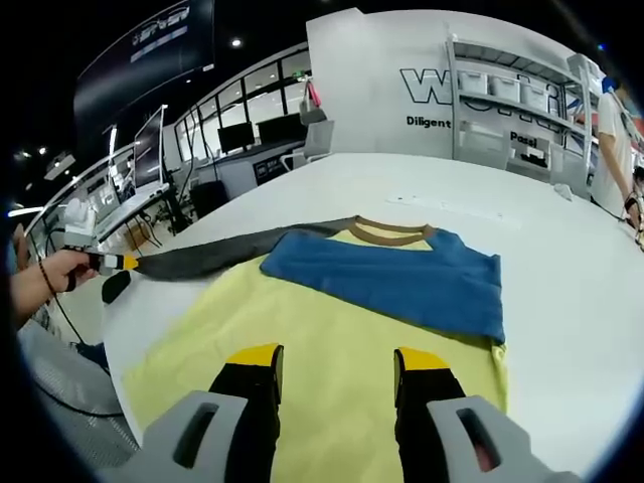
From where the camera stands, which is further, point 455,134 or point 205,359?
point 455,134

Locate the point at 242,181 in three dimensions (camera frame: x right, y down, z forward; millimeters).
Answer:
(-989, -757, 2036)

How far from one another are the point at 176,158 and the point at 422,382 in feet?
23.748

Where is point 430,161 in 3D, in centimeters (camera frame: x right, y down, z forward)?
(39.9, -37.9, 76.5)

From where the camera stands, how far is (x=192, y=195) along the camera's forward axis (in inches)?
86.58

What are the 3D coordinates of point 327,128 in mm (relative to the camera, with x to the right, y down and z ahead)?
(-69, -1243, 1873)

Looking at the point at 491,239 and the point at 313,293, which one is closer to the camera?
the point at 313,293

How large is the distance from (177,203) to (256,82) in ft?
13.306

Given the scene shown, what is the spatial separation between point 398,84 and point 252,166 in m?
1.937

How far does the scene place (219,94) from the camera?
3.356 m

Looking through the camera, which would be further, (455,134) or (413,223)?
(455,134)

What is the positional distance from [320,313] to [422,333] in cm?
10.2

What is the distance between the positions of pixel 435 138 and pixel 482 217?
2.308 meters

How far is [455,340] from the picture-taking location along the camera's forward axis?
160 millimetres

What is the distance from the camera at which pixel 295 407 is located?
132mm

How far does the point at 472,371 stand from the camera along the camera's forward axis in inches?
5.15

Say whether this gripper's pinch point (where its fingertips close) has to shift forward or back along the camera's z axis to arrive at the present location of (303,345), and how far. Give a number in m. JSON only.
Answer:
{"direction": "forward", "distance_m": 0.053}

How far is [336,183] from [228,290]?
429 millimetres

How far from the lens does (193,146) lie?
4497mm

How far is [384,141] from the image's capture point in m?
2.323

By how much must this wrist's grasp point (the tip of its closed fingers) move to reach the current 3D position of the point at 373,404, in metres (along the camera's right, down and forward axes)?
(0.018, 0.059, 0.001)

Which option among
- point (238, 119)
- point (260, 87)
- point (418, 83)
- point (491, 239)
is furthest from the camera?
point (238, 119)

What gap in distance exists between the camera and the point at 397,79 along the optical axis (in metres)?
1.804

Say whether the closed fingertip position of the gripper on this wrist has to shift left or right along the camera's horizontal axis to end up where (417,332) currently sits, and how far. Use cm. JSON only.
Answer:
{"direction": "right", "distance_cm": 6.5}

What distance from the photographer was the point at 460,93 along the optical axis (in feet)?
3.930

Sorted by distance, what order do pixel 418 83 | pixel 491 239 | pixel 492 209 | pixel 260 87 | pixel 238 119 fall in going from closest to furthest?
1. pixel 491 239
2. pixel 492 209
3. pixel 418 83
4. pixel 260 87
5. pixel 238 119

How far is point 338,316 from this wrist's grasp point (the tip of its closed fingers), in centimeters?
7.7
